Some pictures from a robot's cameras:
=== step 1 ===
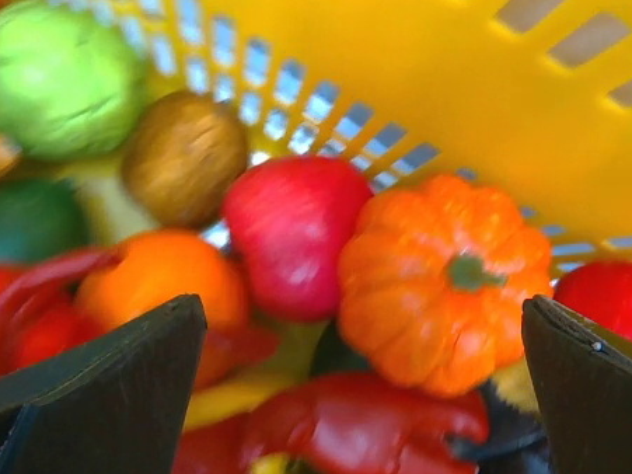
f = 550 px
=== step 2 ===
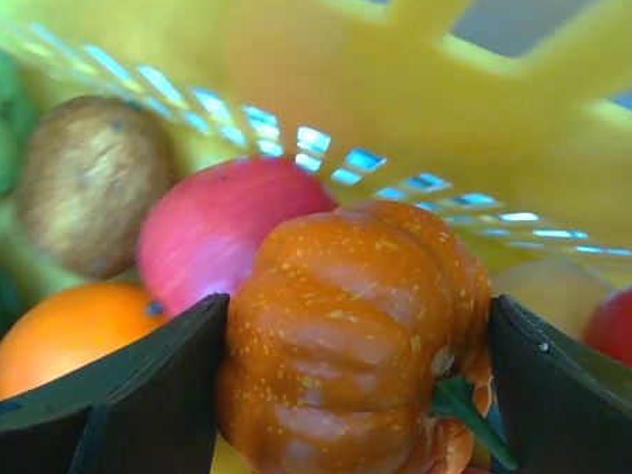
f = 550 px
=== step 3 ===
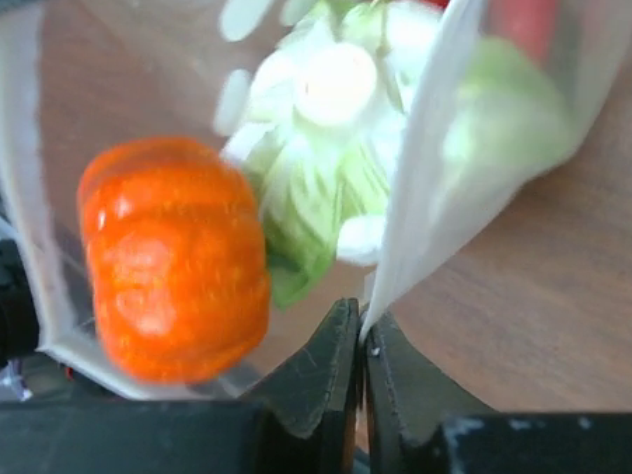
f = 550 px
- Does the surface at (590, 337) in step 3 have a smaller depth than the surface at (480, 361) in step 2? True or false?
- False
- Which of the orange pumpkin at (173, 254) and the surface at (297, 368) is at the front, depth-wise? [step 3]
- The surface at (297, 368)
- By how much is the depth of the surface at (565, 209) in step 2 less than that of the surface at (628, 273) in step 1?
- 2.7 in
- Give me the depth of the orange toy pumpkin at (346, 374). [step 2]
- About 4.0 in
